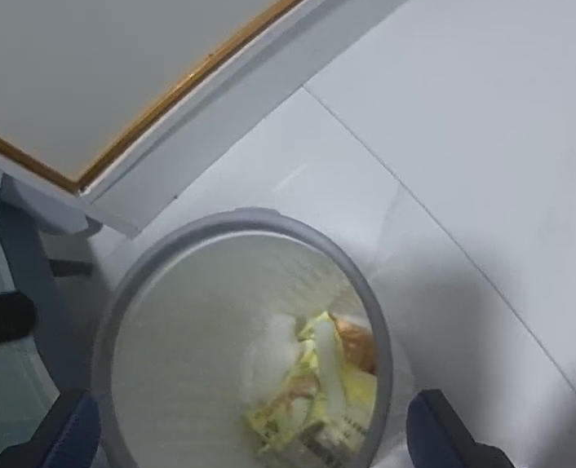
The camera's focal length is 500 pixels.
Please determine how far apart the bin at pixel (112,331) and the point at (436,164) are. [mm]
~367 mm.
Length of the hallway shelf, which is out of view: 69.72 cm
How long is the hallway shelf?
69.72 cm
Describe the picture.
A round bin with a grey rim and some crumpled wrappers inside stands on a pale tiled floor beside a white panel with a brown edge.
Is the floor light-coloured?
Yes, it is.
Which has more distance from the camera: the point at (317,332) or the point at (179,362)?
The point at (317,332).
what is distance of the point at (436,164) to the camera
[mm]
~518 mm.
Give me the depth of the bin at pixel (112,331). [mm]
~323 mm.
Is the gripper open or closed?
Open.
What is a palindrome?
It is a word or phrase that reads the same forwards and backwards.
